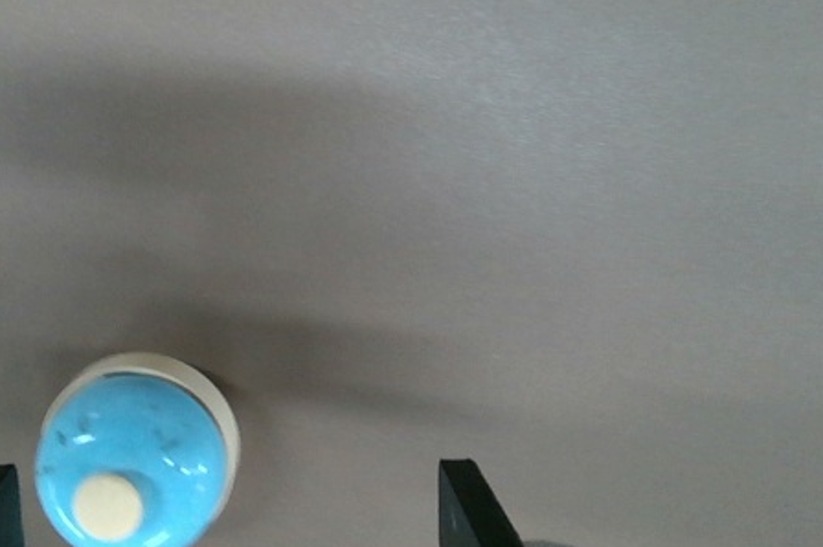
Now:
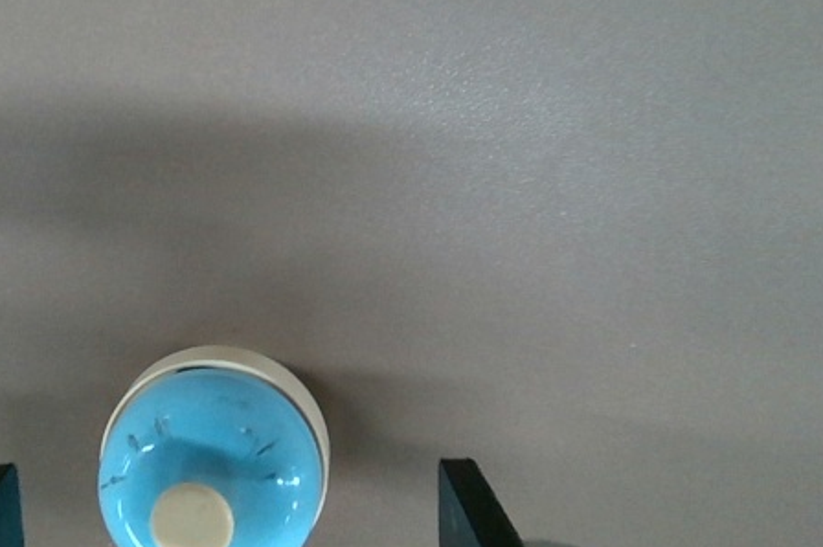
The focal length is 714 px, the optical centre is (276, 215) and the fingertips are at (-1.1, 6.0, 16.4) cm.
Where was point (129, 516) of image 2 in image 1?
[59, 500]
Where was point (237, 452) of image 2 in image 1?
[145, 448]
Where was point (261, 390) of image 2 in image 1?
[172, 393]
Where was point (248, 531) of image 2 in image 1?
[159, 512]
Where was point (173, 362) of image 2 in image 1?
[109, 364]
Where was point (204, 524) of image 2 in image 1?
[118, 507]
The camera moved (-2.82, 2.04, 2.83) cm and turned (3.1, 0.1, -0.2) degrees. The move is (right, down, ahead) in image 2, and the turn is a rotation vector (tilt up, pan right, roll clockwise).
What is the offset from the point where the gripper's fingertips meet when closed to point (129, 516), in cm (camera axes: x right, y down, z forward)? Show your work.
In image 1: (59, 500)
Lens distortion: small
With the camera's turn undone = (59, 500) rotated by (-3.1, -0.1, 0.2) degrees = (51, 545)
Parallax in x = 51 − 129 = -78 px
Pixels from centre = 51 − 276 = -225 px
Depth = (focal length × move right − pixels from centre × move ahead) ÷ parallax = (714 × (-2.82) − (-225) × 2.83) ÷ (-78) = (-2013.48 − (-636.75)) ÷ (-78) = -1376.73 ÷ (-78) = 17.7 cm
Right of the camera = (x − centre x) × depth ÷ focal length = (129 − 276) × 17.7 ÷ 714 = -3.6 cm
Down from the camera = (y − centre y) × depth ÷ focal length = (516 − 215) × 17.7 ÷ 714 = 7.5 cm
Offset = (right, down, depth) − fingertips = (-3.6, 7.5, 17.7) − (-1.1, 6.0, 16.4) = (-2.5, 1.5, 1.3) cm
Between the fingers? maybe
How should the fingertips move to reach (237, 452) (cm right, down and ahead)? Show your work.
In image 1: (145, 448)
Lens distortion: small
With the camera's turn undone = (145, 448) rotated by (-3.1, -0.1, 0.2) degrees = (140, 491)
Parallax in x = 140 − 237 = -97 px
Pixels from centre = 140 − 276 = -136 px
Depth = (focal length × move right − pixels from centre × move ahead) ÷ parallax = (714 × (-2.82) − (-136) × 2.83) ÷ (-97) = (-2013.48 − (-384.88)) ÷ (-97) = -1628.6 ÷ (-97) = 16.8 cm
Right of the camera = (x − centre x) × depth ÷ focal length = (237 − 276) × 16.8 ÷ 714 = -0.9 cm
Down from the camera = (y − centre y) × depth ÷ focal length = (452 − 215) × 16.8 ÷ 714 = 5.6 cm
Offset = (right, down, depth) − fingertips = (-0.9, 5.6, 16.8) − (-1.1, 6.0, 16.4) = (0.2, -0.4, 0.4) cm
Between the fingers? yes
